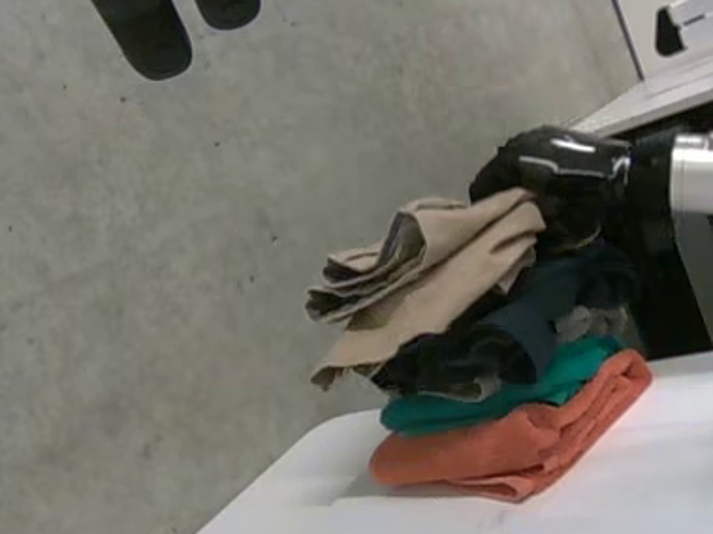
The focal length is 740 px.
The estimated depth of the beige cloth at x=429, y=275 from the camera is 0.565 m.
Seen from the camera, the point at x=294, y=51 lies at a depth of 1.125 m.
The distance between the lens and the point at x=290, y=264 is 1.022 m.
